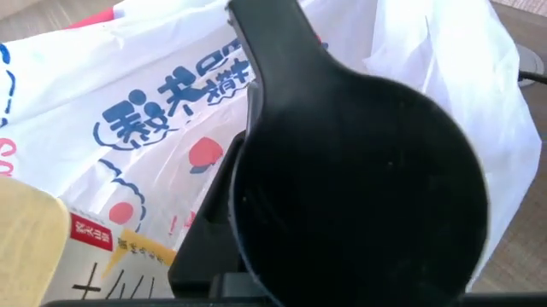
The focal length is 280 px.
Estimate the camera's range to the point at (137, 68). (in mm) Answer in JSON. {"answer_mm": 143}
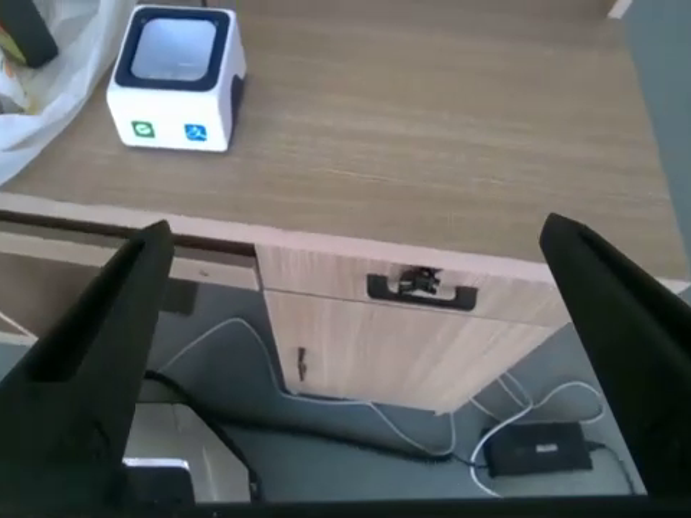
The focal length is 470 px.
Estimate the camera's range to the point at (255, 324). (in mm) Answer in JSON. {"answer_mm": 1077}
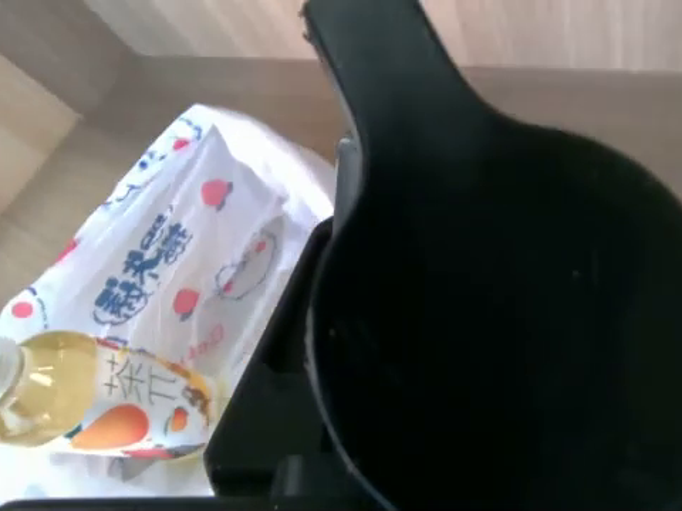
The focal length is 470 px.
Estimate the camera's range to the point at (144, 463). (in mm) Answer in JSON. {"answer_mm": 381}
